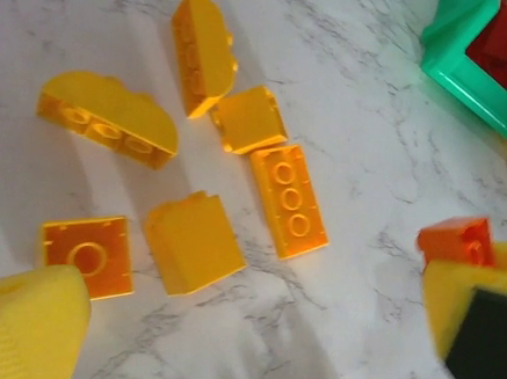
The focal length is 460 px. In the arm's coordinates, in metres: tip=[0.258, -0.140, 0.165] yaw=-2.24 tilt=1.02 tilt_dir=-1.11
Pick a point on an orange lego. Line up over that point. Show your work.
Orange lego: at (92, 245)
Where the gripper would land: (130, 305)
Error right in the image ≈ -0.027 m
Error up in the image ≈ 0.021 m
Image right, in the arm's axes = (cos(yaw), sin(yaw)) = (cos(-2.24), sin(-2.24)) = (-0.620, -0.784)
Image up, in the arm's axes = (-sin(yaw), cos(yaw)) = (0.784, -0.620)
Move = error right · image right + error up · image up = -0.027 · (-0.620, -0.784) + 0.021 · (0.784, -0.620) = (0.033, 0.008) m
Goal = tip + move = (0.258, -0.140) + (0.033, 0.008) = (0.291, -0.132) m
Length of the move = √(0.033² + 0.008²) = 0.034 m
Lined up before the move (within 0.02 m)? 0.034 ≥ 0.02, so no
